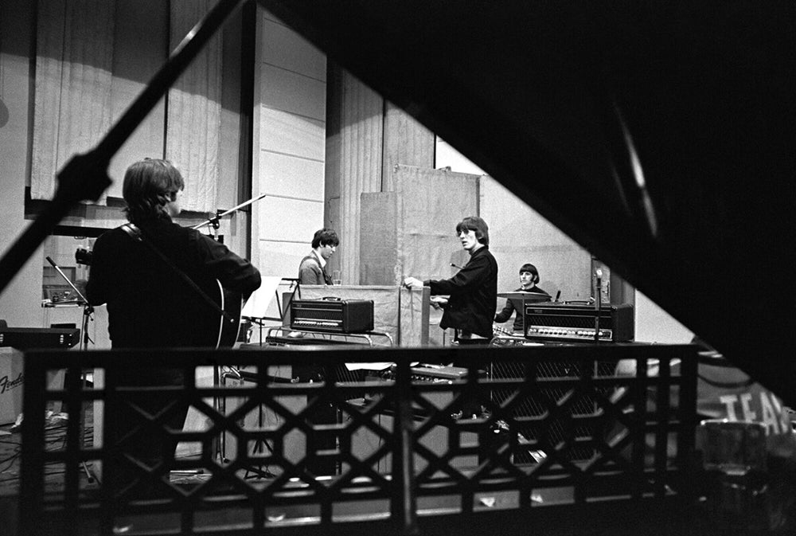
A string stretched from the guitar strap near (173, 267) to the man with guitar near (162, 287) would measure 0.12 m.
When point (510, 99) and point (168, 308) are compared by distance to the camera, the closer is point (510, 99).
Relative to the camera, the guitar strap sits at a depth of 3.96 m.
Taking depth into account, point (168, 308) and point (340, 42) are 1.74 m apart.
